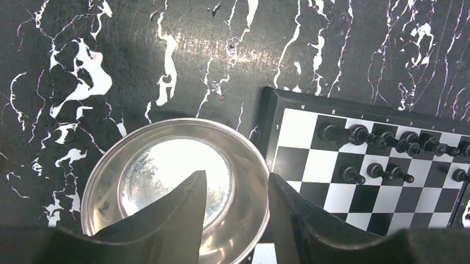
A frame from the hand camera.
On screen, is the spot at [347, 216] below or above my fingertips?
In the image, the spot at [347, 216] is below the fingertips.
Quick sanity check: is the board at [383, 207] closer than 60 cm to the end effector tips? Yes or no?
yes
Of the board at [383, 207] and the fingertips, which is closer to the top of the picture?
The fingertips are closer to the top edge than the board at [383, 207].
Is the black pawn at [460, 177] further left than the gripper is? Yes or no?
no
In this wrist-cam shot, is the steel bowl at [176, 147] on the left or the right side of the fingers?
Left, no doubt.
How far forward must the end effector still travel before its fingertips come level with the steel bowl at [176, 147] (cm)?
Still 6.5 cm.
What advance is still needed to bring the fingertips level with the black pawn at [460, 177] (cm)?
The black pawn at [460, 177] is 9.8 cm ahead.
